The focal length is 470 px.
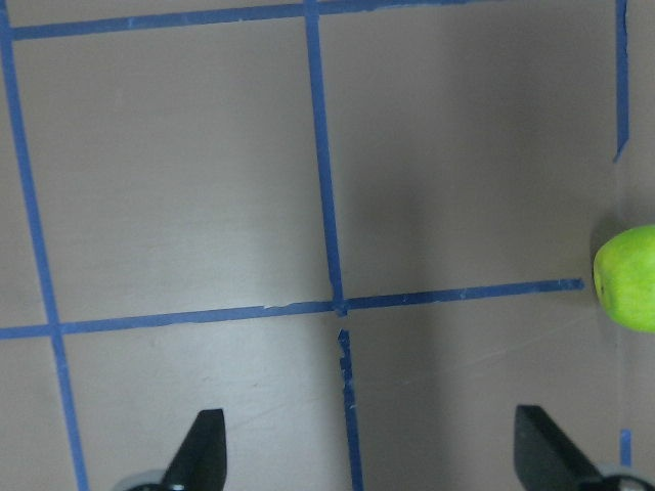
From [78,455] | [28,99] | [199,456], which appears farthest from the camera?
[78,455]

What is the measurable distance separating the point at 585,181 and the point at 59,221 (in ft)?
1.422

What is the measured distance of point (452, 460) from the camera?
420mm

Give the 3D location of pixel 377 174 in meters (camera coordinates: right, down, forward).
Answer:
(0.038, -0.060, 0.388)

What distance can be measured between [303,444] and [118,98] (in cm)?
32.7

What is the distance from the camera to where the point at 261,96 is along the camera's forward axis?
0.378m

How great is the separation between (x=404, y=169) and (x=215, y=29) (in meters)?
0.185

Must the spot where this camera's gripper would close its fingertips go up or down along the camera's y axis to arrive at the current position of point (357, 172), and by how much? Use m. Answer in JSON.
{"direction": "up", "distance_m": 0.119}

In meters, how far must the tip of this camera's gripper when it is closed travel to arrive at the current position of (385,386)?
0.260

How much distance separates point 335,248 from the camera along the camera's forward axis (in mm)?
395

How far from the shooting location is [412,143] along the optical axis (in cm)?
38.5

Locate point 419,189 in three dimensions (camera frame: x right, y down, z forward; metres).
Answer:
(0.073, -0.047, 0.390)

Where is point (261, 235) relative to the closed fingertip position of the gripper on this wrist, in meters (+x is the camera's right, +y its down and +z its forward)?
(-0.069, -0.067, 0.232)

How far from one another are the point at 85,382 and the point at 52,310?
67 millimetres

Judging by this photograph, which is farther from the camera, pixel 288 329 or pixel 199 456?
pixel 288 329

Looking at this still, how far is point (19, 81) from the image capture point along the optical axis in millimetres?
373

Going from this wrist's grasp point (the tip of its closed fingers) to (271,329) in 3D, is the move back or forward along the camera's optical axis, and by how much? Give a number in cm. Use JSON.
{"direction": "forward", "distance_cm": 24.2}

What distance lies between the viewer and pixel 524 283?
401 millimetres

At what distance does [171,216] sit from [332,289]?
146mm

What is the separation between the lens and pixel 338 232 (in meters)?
0.393

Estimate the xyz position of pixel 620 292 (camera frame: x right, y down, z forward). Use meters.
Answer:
(0.224, 0.034, 0.366)

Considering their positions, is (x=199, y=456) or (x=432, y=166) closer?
(x=199, y=456)

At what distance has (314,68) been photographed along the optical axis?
1.234ft

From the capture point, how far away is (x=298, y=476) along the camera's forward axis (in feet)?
1.377

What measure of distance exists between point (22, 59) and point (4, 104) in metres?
0.038

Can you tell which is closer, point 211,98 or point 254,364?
point 211,98

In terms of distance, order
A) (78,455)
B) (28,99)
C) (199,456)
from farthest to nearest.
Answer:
1. (78,455)
2. (28,99)
3. (199,456)
